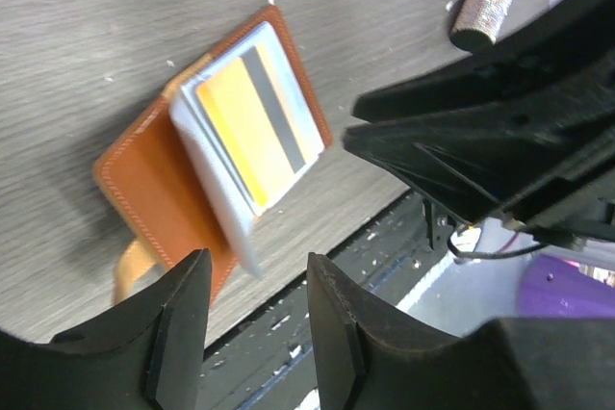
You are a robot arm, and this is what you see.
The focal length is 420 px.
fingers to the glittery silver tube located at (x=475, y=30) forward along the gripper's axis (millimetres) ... 285
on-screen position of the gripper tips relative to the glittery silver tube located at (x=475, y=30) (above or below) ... below
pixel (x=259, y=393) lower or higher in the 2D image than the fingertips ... lower
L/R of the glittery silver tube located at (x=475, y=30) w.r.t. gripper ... right
